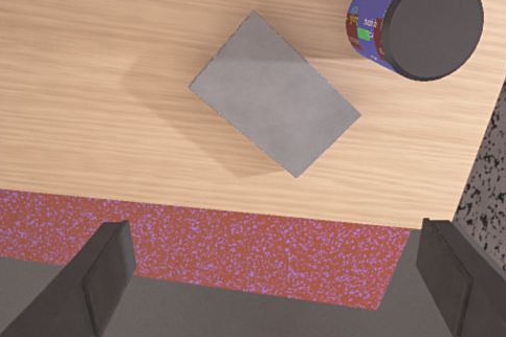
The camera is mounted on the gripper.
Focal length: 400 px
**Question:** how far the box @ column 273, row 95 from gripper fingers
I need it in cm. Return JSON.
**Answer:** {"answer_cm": 26.5}

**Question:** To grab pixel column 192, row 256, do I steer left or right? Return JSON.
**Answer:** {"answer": "left"}

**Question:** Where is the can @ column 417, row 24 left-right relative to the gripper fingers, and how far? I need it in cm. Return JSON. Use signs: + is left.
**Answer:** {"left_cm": -9.9}

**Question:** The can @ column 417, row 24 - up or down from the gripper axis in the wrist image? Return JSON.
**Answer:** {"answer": "up"}

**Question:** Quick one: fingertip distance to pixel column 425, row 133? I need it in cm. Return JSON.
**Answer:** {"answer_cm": 35.2}

